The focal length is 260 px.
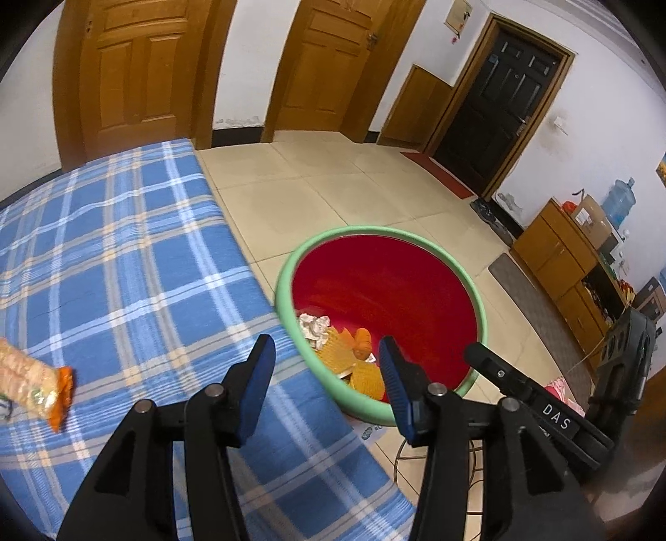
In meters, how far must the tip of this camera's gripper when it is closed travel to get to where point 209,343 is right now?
0.084

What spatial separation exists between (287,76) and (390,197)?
3.344ft

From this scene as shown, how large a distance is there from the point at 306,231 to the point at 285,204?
193mm

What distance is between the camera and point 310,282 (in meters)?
0.329

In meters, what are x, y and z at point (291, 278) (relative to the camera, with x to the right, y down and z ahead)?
(-0.035, 0.002, 0.234)

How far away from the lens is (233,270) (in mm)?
194

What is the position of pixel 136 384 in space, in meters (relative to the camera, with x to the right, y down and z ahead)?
(-0.124, 0.070, 0.118)

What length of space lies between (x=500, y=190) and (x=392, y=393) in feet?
8.547

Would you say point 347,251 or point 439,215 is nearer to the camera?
point 347,251

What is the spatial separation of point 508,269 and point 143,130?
2.582 metres

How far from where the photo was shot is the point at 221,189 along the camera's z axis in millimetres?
1113

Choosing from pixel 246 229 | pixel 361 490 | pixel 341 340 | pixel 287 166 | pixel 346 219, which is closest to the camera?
pixel 361 490

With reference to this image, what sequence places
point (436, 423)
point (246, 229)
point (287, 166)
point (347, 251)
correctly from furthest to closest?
point (287, 166), point (246, 229), point (347, 251), point (436, 423)

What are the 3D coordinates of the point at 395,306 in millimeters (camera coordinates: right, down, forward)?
(106, 51, 404)

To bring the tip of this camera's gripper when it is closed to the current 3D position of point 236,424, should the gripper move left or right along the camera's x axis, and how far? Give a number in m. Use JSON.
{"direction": "left", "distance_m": 0.028}

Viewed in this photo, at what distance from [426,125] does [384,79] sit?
886mm

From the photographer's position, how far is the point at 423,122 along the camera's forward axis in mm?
2170

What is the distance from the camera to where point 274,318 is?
7.16 inches

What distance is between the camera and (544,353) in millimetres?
1092

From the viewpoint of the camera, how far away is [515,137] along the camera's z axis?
5.506 feet

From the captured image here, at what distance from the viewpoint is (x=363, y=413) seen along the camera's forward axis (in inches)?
6.83

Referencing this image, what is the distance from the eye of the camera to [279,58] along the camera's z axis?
1.067 m

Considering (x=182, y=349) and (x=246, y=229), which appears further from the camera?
(x=246, y=229)

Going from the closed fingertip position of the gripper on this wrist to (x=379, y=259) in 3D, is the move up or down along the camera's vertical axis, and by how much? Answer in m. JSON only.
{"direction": "up", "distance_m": 0.057}

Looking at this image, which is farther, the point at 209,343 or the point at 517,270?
the point at 517,270

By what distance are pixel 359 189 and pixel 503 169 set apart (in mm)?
1601

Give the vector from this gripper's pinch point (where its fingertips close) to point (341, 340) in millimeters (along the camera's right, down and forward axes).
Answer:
(20, 73, 287)
